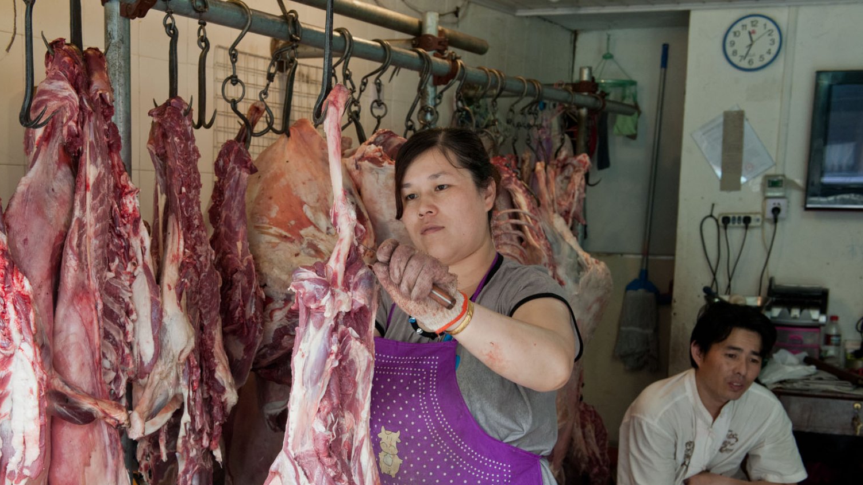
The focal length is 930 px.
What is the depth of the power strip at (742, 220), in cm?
589.1
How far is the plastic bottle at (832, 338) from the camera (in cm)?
562.9
